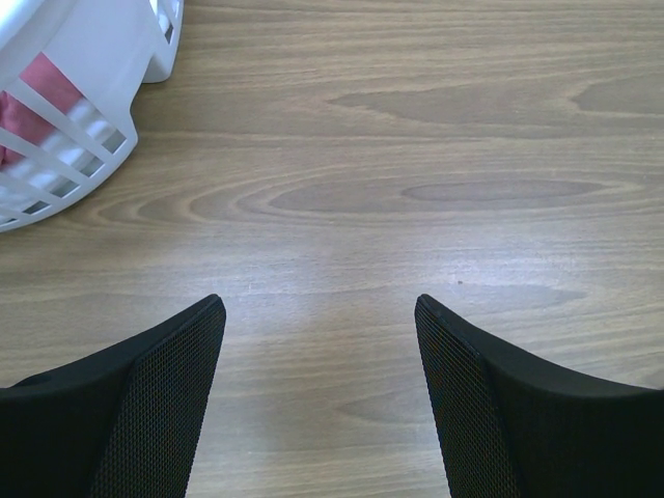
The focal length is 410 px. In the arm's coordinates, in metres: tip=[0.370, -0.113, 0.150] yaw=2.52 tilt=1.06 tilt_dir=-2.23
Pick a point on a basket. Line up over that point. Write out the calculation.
Basket: at (105, 47)
Spot straight below the gripper: (313, 316)
Error right in the image ~ -0.105 m
Error up in the image ~ 0.131 m
Image right, in the arm's axes = (cos(yaw), sin(yaw)) = (cos(2.52), sin(2.52)) = (-0.813, 0.582)
Image up, in the arm's axes = (-sin(yaw), cos(yaw)) = (-0.582, -0.813)
Move = error right * image right + error up * image up = -0.105 * (-0.813, 0.582) + 0.131 * (-0.582, -0.813) = (0.009, -0.168) m
Goal = tip + move = (0.370, -0.113) + (0.009, -0.168) = (0.379, -0.281) m
Length of the move = sqrt(0.009**2 + (-0.168)**2) = 0.168 m
Lined up before the move (within 0.02 m)? 0.168 >= 0.02, so no
